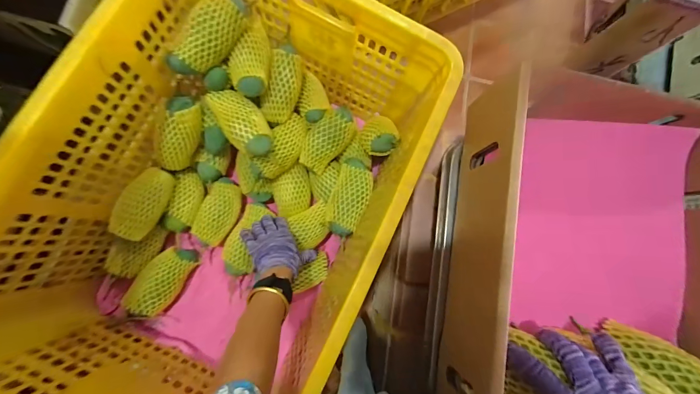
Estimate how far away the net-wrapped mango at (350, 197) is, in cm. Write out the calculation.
Edge pixels: (362, 161), (336, 234)
Real size ≈ 14.3 cm
Size in the image = √((362 − 336)² + (234 − 161)²) = 77 px
Focal length ≈ 310 px
Distance = focal length × real size ÷ size in the image = 310 × 14.3 ÷ 77 = 57.6 cm
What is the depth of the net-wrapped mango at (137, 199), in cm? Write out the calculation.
Edge pixels: (162, 170), (120, 238)
Real size ≈ 13.6 cm
Size in the image = √((162 − 120)² + (238 − 170)²) = 80 px
Distance = focal length × real size ÷ size in the image = 310 × 13.6 ÷ 80 = 52.7 cm
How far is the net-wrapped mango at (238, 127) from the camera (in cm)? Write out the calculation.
Edge pixels: (223, 90), (262, 155)
Real size ≈ 12.7 cm
Size in the image = √((262 − 223)² + (155 − 90)²) = 76 px
Distance = focal length × real size ÷ size in the image = 310 × 12.7 ÷ 76 = 51.8 cm
